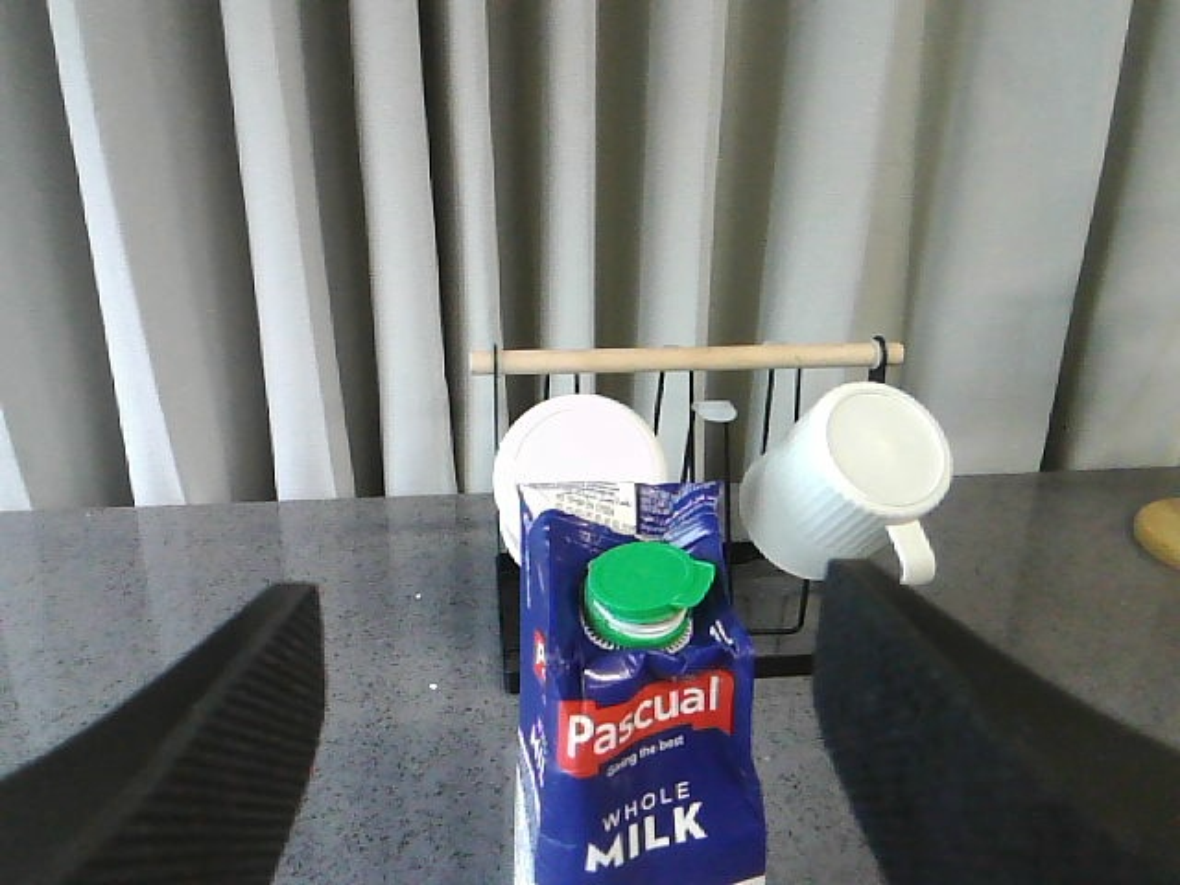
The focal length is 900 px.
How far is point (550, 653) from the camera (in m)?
0.24
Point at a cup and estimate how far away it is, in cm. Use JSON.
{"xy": [845, 487], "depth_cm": 43.3}
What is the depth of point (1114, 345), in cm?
73.4
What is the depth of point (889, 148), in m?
0.67
